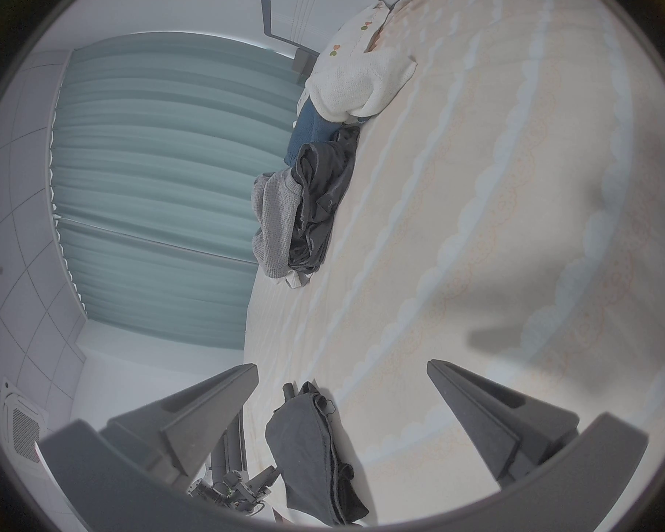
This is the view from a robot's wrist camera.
What's the camera depth reading for pixel (x=226, y=235)?
around 1554 millimetres
Is it pixel (x=351, y=149) or pixel (x=381, y=254) that's farther from the camera?
pixel (x=351, y=149)
Estimate the camera's range to pixel (x=306, y=220).
around 293 millimetres
Report the depth difference of pixel (x=219, y=313) with respect to pixel (x=468, y=228).
around 1923 millimetres
Estimate depth: pixel (x=449, y=334).
around 109 millimetres
what's the real distance pixel (x=468, y=228) to pixel (x=226, y=235)
around 1788 millimetres
